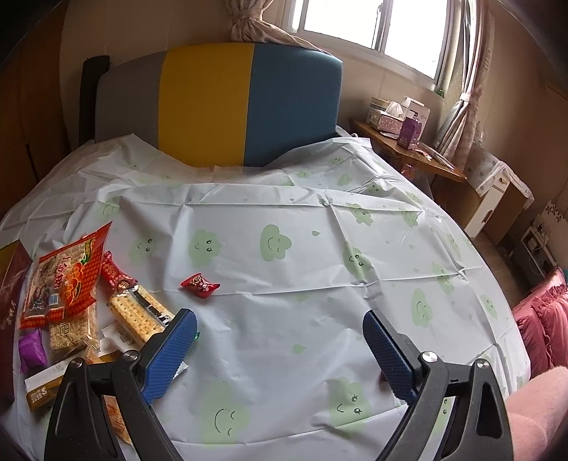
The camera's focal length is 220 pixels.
In this image, the depth of the spot at x=337, y=293 is roughly 26 centimeters.
The camera sees the spot at x=208, y=340 at a depth of 20 centimeters.
From the viewpoint of this photo, the spot at x=107, y=255 is 22 centimeters away.
Of the spot at x=317, y=137 and the spot at x=448, y=252, the one with the larger depth is the spot at x=317, y=137.
The spot at x=145, y=374 and the spot at x=157, y=147 differ in depth, and the closer of them is the spot at x=145, y=374.
